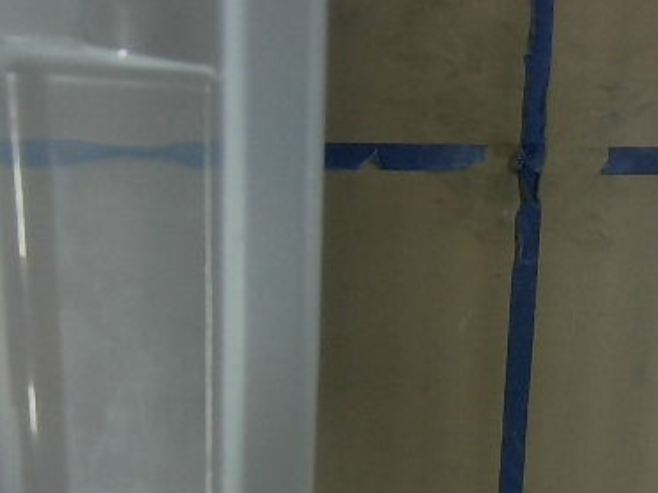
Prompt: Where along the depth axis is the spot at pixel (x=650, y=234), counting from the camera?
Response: In this image, the depth of the spot at pixel (x=650, y=234) is roughly 12 inches.

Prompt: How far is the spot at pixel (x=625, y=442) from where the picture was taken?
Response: The range from the camera to the spot at pixel (x=625, y=442) is 13 inches.

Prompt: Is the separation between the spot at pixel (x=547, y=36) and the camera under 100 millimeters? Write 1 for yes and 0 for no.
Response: 0

